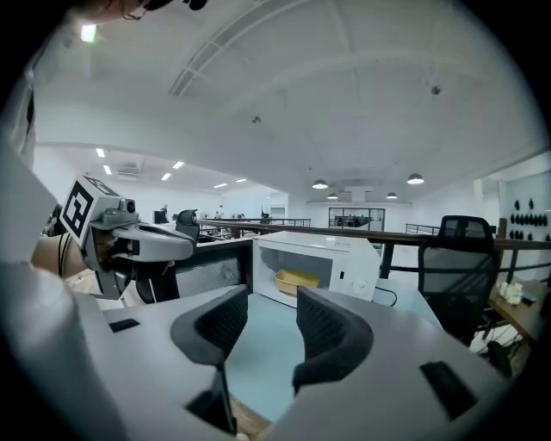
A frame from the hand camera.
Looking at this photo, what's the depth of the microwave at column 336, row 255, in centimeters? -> 34.0 centimeters
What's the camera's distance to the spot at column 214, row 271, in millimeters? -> 404 millimeters
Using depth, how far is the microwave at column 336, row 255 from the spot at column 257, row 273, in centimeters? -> 32.0 centimeters
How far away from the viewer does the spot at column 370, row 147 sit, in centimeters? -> 323.0 centimeters
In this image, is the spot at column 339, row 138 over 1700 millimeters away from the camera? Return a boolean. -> True
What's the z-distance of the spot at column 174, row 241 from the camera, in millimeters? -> 134 millimeters
